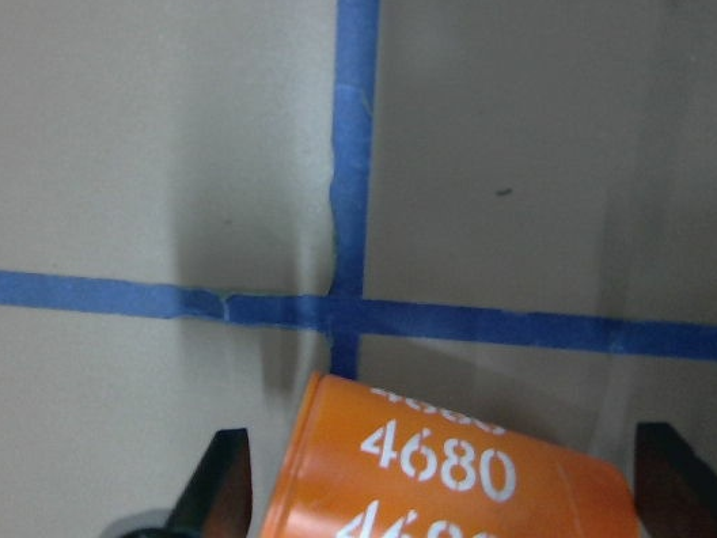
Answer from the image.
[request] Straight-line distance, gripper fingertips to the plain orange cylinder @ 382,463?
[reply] 3.7 centimeters, roughly.
